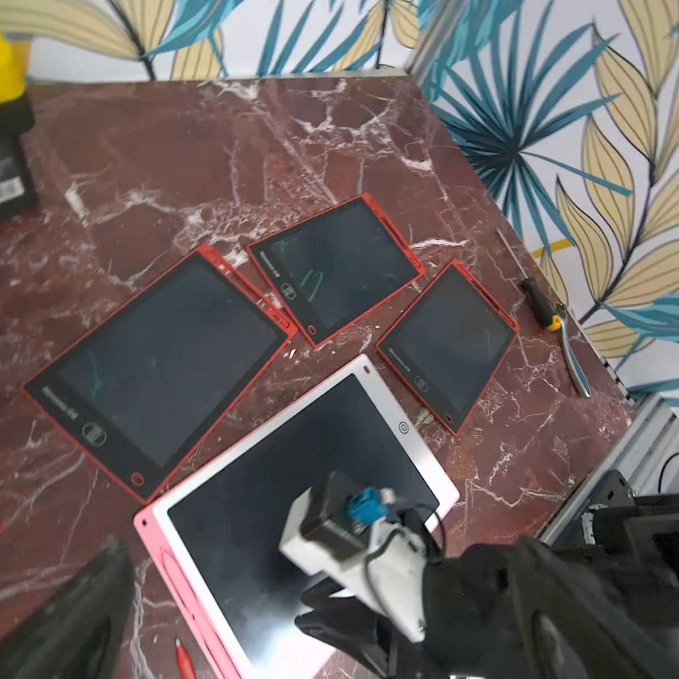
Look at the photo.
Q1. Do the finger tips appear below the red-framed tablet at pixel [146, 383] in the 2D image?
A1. yes

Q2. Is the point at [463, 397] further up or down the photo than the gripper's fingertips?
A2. up

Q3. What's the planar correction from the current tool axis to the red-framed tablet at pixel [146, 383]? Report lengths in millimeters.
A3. left: 164 mm / down: 109 mm

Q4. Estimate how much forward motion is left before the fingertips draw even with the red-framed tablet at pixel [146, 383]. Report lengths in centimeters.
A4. approximately 24.0 cm

